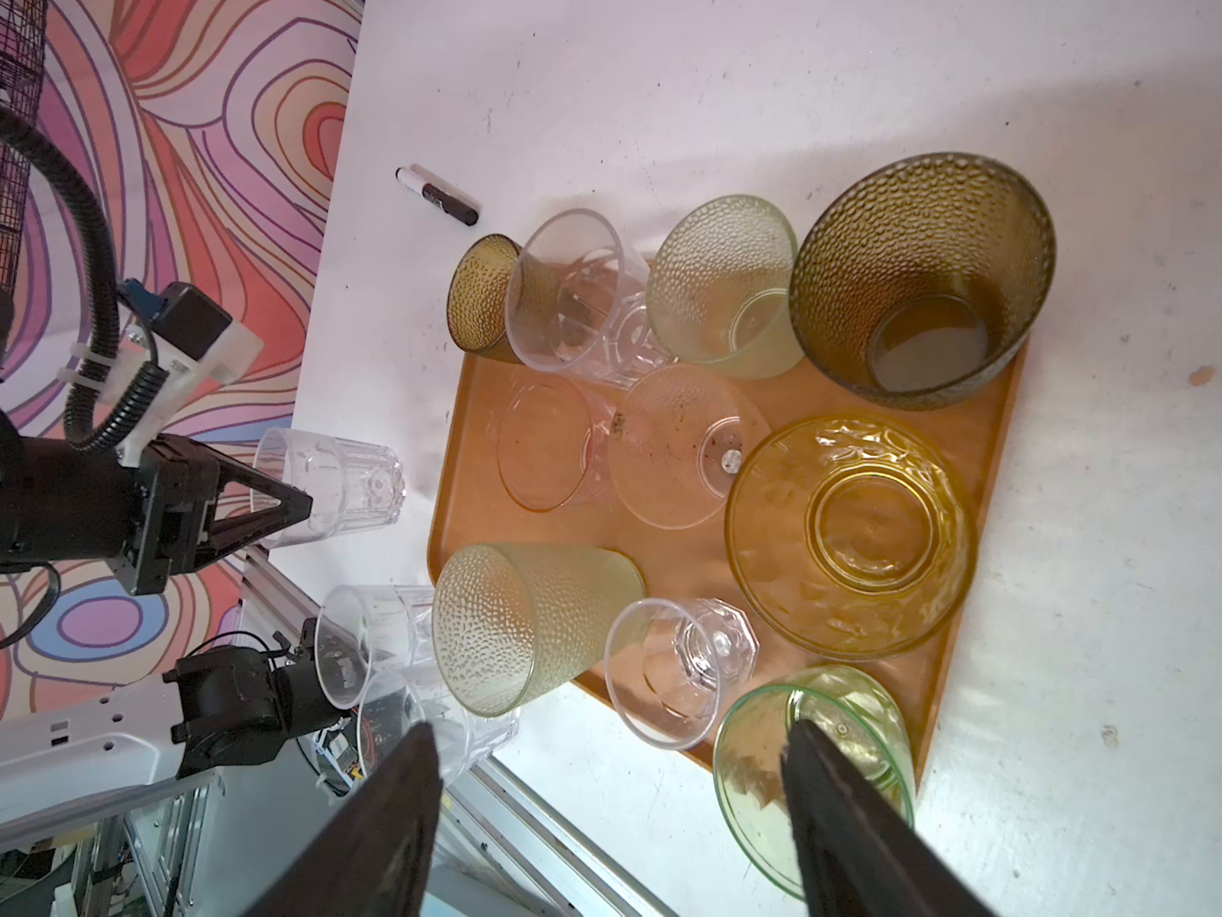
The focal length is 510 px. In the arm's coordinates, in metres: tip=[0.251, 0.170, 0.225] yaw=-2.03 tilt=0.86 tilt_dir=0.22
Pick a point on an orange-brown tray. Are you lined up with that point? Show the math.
Orange-brown tray: at (681, 562)
Where the gripper would land, going straight down: (788, 646)
Error right in the image ≈ -0.091 m
Error up in the image ≈ 0.025 m
Image right, in the arm's axes = (cos(yaw), sin(yaw)) = (cos(-2.03), sin(-2.03)) = (-0.443, -0.896)
Image up, in the arm's axes = (-sin(yaw), cos(yaw)) = (0.896, -0.443)
Move = error right × image right + error up × image up = -0.091 × (-0.443, -0.896) + 0.025 × (0.896, -0.443) = (0.063, 0.070) m
Goal = tip + move = (0.251, 0.170) + (0.063, 0.070) = (0.314, 0.240) m
Distance to move = √(0.063² + 0.070²) = 0.094 m
Lined up (within 0.02 m)? 0.094 ≥ 0.02, so no
